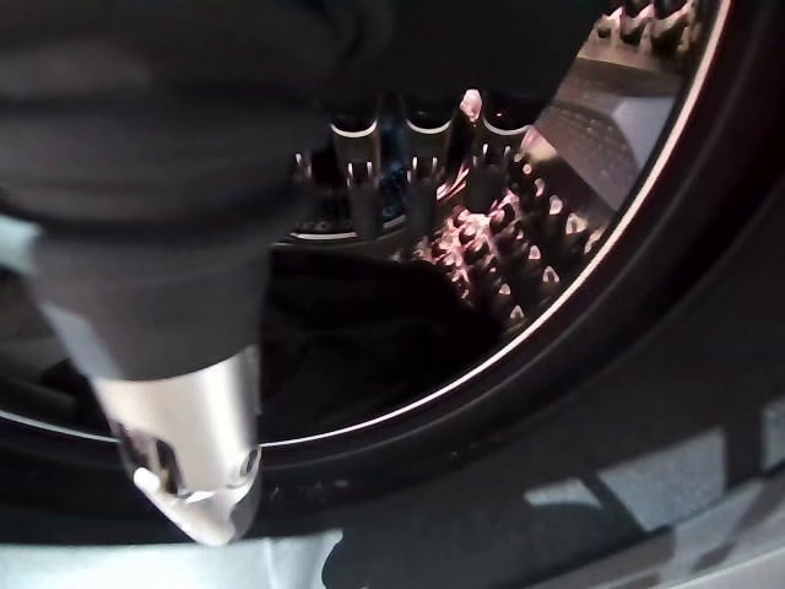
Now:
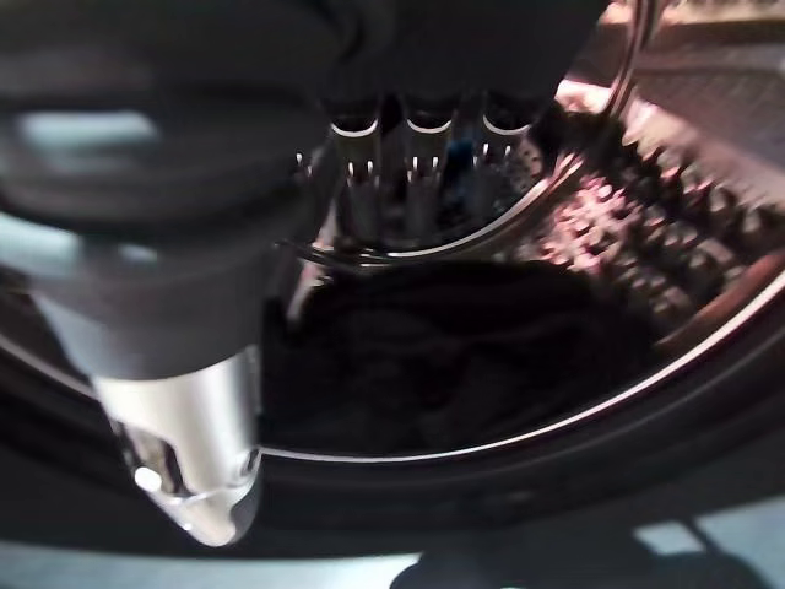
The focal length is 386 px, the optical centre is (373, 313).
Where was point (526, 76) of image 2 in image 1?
on the gripper
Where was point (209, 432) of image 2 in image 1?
on the gripper
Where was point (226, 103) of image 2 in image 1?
on the gripper
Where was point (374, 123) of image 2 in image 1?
on the gripper
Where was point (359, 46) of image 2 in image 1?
on the gripper
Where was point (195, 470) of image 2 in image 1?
on the gripper
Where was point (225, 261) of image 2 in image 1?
on the gripper
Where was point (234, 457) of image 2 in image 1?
on the gripper
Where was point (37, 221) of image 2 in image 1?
on the gripper
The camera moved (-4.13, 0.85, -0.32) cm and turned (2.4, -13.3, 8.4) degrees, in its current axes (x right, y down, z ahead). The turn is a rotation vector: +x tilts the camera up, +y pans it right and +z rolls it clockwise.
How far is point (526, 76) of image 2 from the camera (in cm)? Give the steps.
Match in image 1: it moves with the camera, so can't triangulate
Estimated depth ≈ 7.9 cm
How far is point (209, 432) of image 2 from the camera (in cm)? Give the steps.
Match in image 1: it moves with the camera, so can't triangulate
Estimated depth ≈ 7.7 cm
